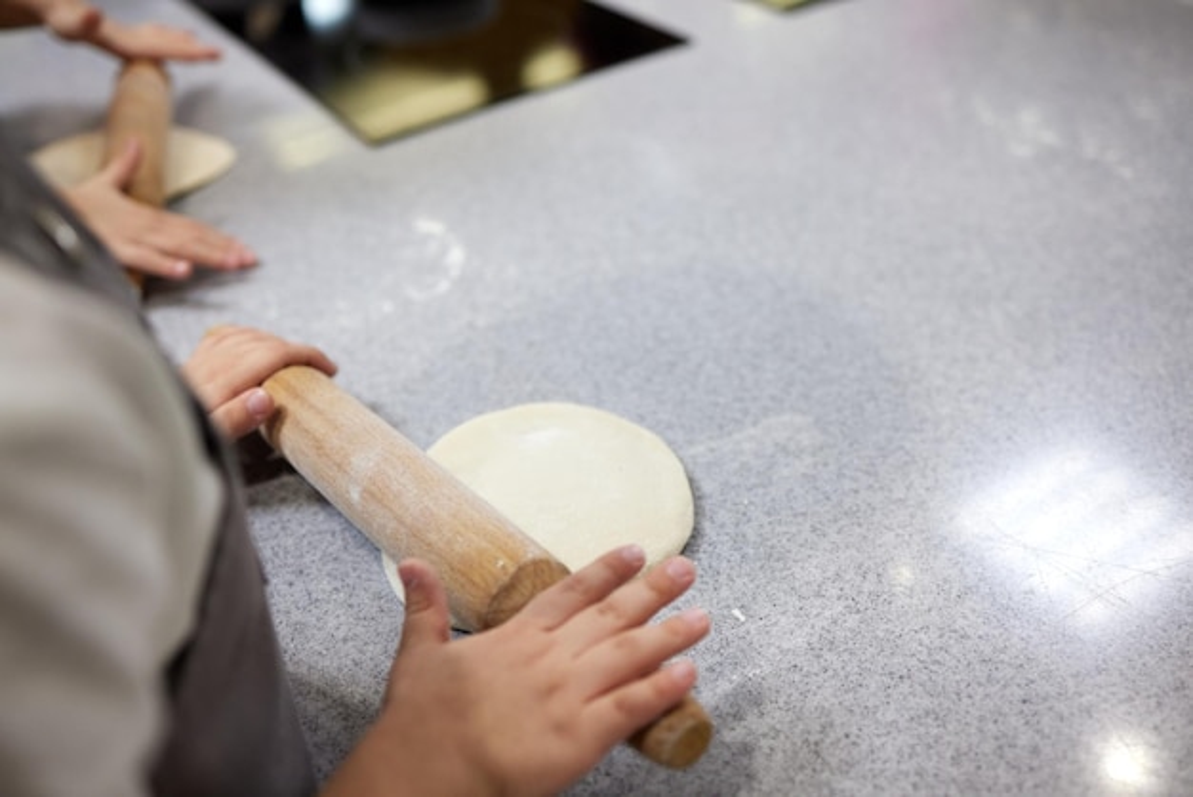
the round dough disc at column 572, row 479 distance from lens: 86.0 cm
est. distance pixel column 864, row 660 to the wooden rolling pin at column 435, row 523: 21.4 cm
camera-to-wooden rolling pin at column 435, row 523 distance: 76.5 cm
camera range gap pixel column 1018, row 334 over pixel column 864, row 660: 19.4 cm
